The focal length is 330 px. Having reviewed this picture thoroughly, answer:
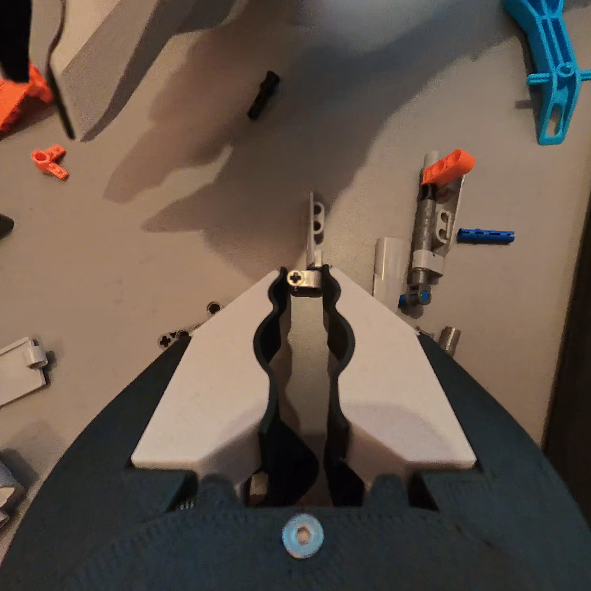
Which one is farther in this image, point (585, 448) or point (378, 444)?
point (585, 448)

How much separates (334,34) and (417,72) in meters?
0.05

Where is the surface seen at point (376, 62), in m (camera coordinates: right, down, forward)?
(0.042, -0.119, 0.172)

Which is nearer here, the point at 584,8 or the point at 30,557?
the point at 30,557

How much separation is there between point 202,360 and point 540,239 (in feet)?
0.51

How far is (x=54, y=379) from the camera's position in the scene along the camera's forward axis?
0.15m

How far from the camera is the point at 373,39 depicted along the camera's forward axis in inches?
6.88

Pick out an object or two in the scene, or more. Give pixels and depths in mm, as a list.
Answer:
- orange-tipped grey assembly [434,222]: 146 mm
- orange wedge [9,107]: 170 mm
- light blue lever [547,47]: 151 mm

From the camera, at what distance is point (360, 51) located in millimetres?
174

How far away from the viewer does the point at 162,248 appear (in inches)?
6.37

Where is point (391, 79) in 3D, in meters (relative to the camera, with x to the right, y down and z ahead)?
(0.049, -0.109, 0.170)

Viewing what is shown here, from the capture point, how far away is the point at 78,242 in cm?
16.5

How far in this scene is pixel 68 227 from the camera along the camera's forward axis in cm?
16.7

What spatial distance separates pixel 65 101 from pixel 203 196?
67 mm

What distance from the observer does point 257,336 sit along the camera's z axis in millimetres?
95

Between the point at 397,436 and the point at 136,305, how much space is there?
0.13 m

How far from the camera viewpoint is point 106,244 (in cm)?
16.4

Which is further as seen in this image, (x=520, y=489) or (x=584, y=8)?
(x=584, y=8)
